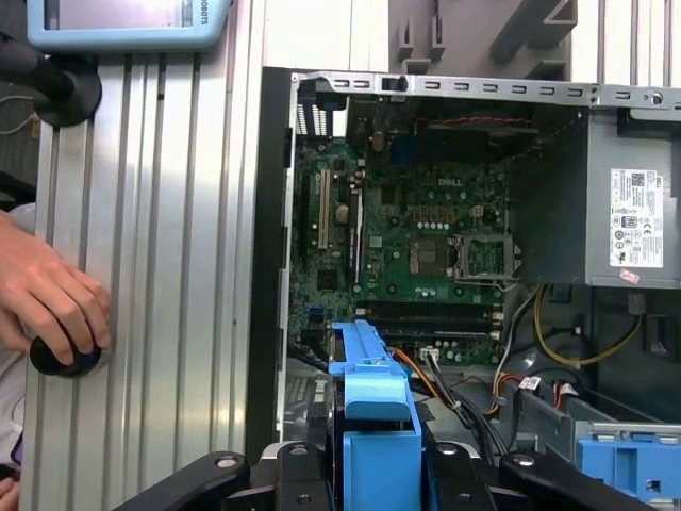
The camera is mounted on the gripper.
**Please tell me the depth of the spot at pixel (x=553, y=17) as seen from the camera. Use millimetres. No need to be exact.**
I'd estimate 484 mm.

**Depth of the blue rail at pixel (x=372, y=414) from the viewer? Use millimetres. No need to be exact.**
The blue rail at pixel (x=372, y=414) sits about 117 mm away.

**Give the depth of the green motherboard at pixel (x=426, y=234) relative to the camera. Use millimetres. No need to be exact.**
Its depth is about 468 mm.

